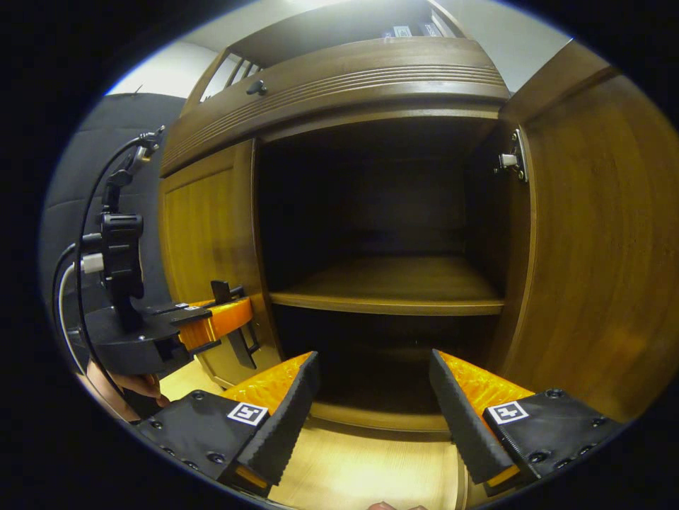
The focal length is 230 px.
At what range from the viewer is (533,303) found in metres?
0.12

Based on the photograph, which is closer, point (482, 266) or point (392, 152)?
point (482, 266)

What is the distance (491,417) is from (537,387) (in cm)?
10.1

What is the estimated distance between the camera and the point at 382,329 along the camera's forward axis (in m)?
0.59

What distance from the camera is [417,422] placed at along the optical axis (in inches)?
10.91

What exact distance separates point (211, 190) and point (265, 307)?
0.612ft

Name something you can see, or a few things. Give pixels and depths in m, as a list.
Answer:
- shelf (395,287): 0.268 m

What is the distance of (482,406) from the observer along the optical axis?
0.06m

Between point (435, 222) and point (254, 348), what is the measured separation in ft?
1.49

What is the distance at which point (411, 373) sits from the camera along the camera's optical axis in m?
0.42

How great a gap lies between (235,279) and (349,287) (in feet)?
0.49

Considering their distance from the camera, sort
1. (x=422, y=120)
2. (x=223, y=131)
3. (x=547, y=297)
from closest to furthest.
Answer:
(x=547, y=297) < (x=422, y=120) < (x=223, y=131)

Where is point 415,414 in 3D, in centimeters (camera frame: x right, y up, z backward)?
(12.3, -33.0, -29.6)

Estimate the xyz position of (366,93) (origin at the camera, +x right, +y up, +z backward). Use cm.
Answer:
(1.7, 17.9, -16.7)

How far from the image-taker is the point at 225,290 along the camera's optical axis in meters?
0.24

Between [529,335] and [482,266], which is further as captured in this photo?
[482,266]

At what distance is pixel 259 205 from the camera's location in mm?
247

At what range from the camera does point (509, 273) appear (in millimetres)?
171
